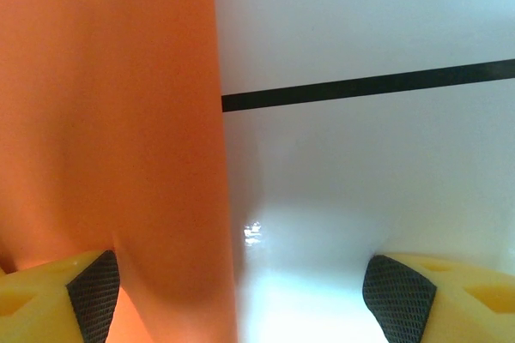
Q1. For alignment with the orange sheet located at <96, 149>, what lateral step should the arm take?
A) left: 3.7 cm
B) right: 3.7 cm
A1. A

